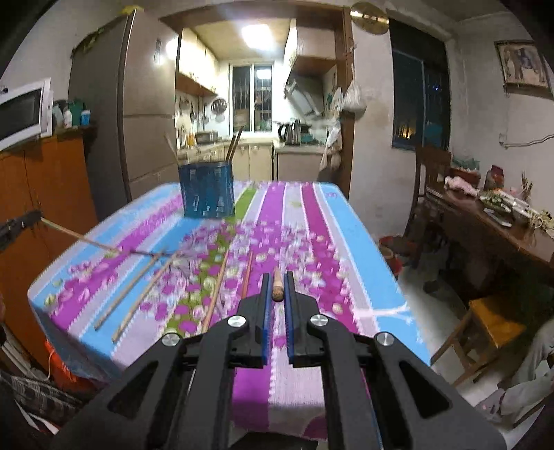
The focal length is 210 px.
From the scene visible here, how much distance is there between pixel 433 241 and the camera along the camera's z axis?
160.7cm

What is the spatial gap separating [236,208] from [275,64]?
3645 millimetres

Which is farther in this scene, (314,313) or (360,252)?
(360,252)

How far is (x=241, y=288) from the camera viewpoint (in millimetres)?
307

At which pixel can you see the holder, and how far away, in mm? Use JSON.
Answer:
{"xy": [207, 192], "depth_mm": 500}

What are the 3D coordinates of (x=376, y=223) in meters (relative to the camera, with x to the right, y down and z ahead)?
(0.907, -0.017, 1.789)

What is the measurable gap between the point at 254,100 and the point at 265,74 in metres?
0.547

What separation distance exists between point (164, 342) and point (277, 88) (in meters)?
3.971

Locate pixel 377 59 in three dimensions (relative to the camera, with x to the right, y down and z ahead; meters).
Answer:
(0.797, -1.332, 1.174)

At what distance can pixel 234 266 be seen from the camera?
1.174 ft

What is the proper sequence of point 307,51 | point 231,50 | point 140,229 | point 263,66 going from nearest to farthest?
point 140,229 < point 307,51 < point 231,50 < point 263,66

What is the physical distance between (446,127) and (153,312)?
2.579 m

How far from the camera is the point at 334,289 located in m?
0.304

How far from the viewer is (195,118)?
3.017 metres

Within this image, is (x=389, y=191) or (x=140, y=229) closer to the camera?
(x=140, y=229)

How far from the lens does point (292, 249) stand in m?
0.405

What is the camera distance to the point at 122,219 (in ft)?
1.781

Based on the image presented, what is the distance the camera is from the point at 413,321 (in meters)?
0.230
